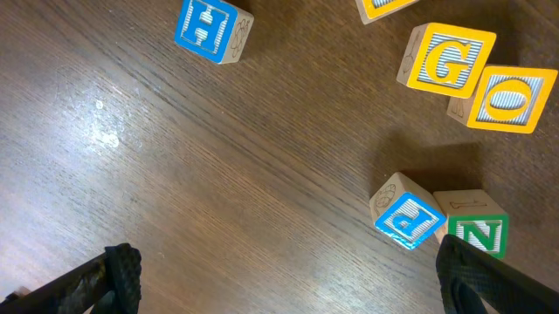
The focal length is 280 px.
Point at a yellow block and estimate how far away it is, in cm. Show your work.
Location: (449, 49)
Opposite edges: (439, 92), (453, 25)
Apparent span = √((453 - 439)² + (92 - 25)²) = 68 px
Physical span ≈ 3.1 cm
Distance = focal length · physical span / apparent span = 280 · 3.1 / 68 = 12.8 cm
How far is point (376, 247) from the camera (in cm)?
21.3
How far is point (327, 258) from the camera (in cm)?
22.5
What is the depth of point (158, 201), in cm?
24.0
